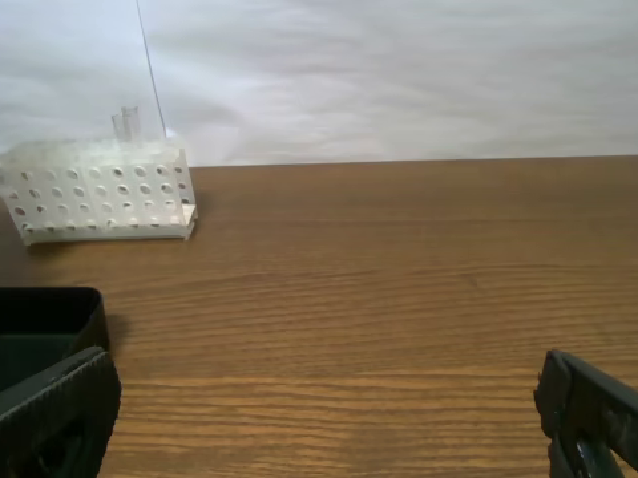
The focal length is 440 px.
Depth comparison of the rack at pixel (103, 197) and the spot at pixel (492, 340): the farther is the rack at pixel (103, 197).
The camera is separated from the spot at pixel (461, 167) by 59.5 cm.
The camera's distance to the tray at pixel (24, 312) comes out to 33.9 cm.
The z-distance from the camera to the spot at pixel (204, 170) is 61.2 cm.
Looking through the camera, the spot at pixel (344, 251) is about 43.4 cm away.
